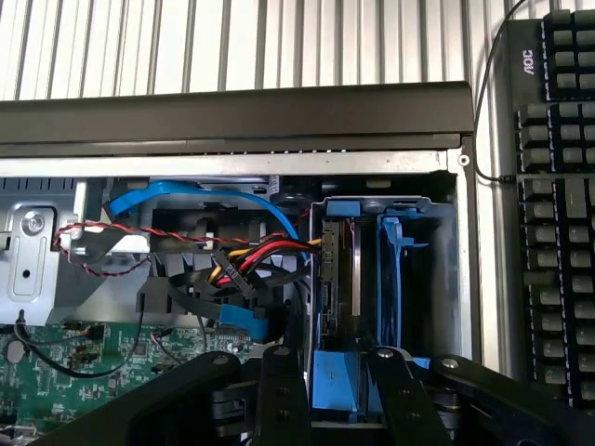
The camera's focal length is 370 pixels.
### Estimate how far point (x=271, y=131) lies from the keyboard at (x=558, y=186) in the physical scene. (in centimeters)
25.0 cm

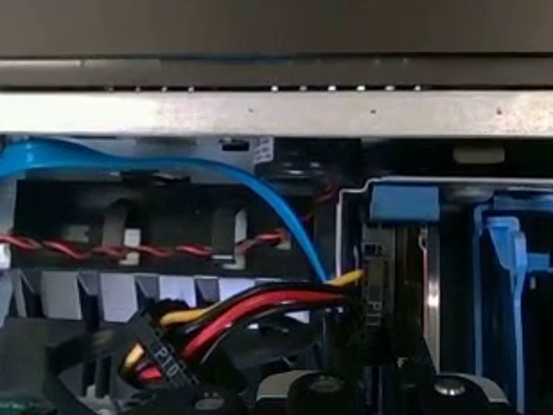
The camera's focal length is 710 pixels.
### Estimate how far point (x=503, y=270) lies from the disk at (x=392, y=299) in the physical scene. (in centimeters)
3.7 cm

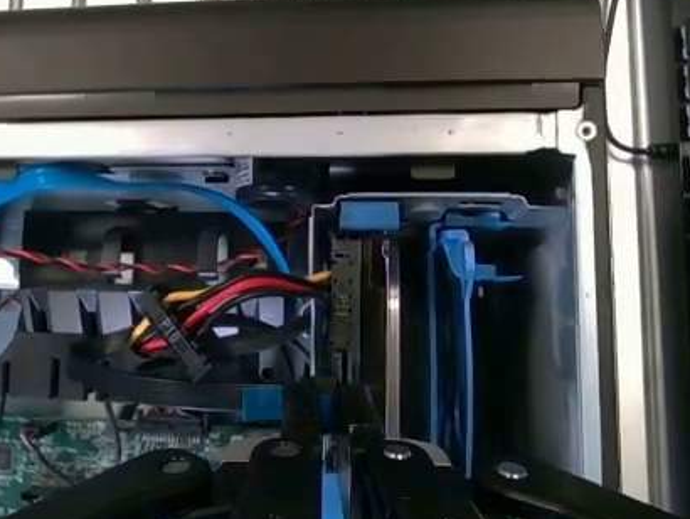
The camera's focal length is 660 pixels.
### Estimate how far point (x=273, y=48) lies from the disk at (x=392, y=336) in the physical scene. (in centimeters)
8.6 cm

